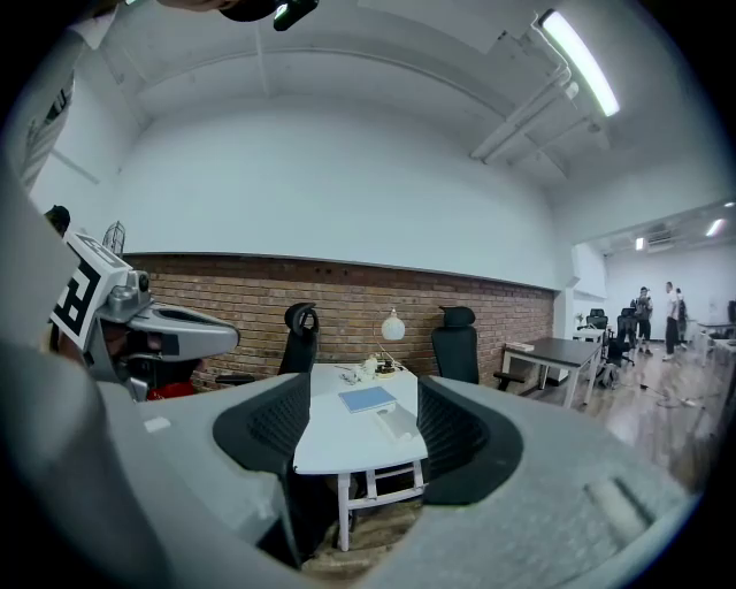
Of the two, pixel 490,199 and pixel 247,190, the farther is pixel 490,199.
Pixel 240,367 lies at a distance from pixel 490,199 of about 2.631 metres.
Pixel 409,168 sits 1.227 metres from the camera.
Comparing how far pixel 239,228 and pixel 430,245 are from the camera, the nearer is pixel 239,228.
In this image, the depth of pixel 240,367 is roughly 1.021 metres.
The distance from the camera to pixel 212,194 is 0.900 metres.
A straight line from pixel 430,245 to pixel 409,168 would be 0.680 metres long.
